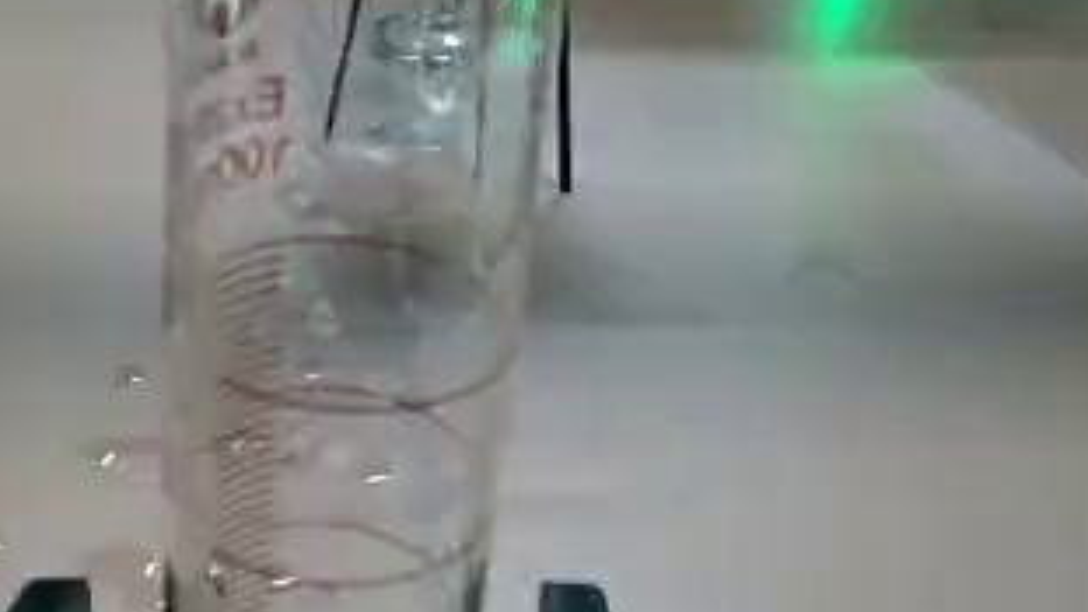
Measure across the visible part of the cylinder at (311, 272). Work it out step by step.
Actual size ≈ 2.8 cm
Edges: (169, 269), (522, 278)
Size in the image = √((522 - 169)² + (278 - 269)²) = 353 px
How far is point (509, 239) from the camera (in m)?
0.107
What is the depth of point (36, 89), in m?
0.663
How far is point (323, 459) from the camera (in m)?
0.111
